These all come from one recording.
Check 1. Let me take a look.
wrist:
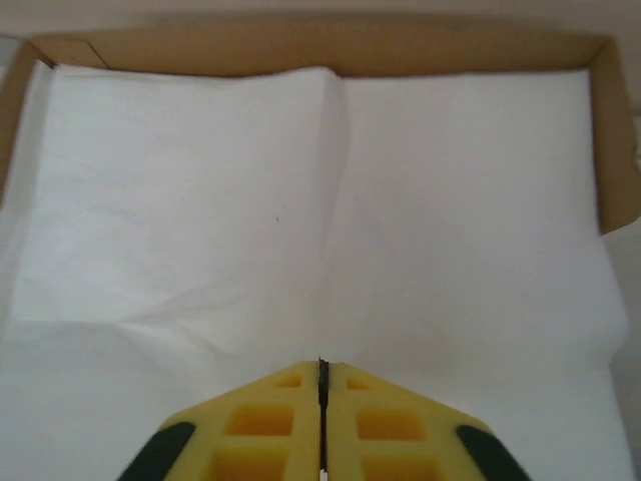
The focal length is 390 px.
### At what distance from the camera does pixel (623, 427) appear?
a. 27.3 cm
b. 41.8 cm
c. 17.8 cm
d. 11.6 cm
d. 11.6 cm

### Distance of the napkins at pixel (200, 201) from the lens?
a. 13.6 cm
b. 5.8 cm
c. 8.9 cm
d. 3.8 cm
a. 13.6 cm

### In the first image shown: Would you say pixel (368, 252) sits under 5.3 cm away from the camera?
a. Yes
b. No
b. No

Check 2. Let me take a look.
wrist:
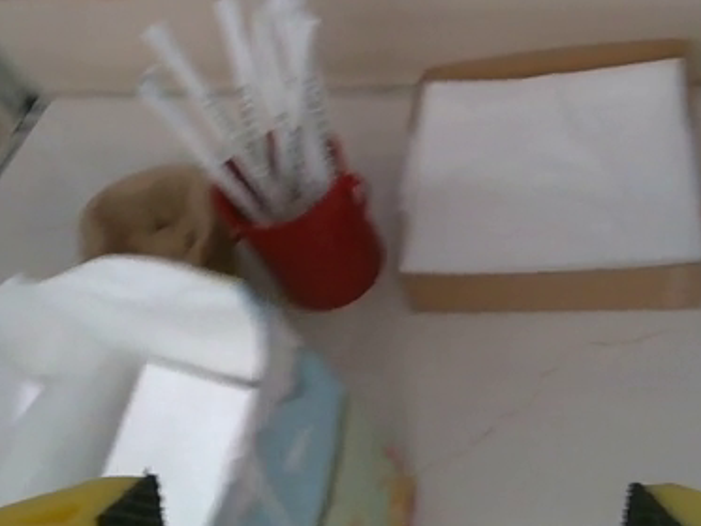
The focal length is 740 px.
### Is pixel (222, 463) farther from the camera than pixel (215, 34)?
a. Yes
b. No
b. No

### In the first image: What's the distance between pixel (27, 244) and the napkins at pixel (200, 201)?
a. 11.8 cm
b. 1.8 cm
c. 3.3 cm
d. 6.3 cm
d. 6.3 cm

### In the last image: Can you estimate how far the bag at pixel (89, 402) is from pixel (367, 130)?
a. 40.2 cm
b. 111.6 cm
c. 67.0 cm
a. 40.2 cm

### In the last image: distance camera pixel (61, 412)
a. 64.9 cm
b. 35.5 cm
b. 35.5 cm

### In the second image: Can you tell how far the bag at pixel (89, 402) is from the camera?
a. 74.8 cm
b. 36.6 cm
b. 36.6 cm

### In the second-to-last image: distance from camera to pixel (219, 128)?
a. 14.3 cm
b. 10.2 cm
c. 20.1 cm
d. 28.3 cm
a. 14.3 cm

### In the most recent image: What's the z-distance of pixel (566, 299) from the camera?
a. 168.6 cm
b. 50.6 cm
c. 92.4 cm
b. 50.6 cm

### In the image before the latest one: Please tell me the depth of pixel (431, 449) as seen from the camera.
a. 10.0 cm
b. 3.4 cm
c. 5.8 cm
c. 5.8 cm

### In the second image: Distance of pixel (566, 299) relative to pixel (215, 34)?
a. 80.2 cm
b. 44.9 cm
b. 44.9 cm

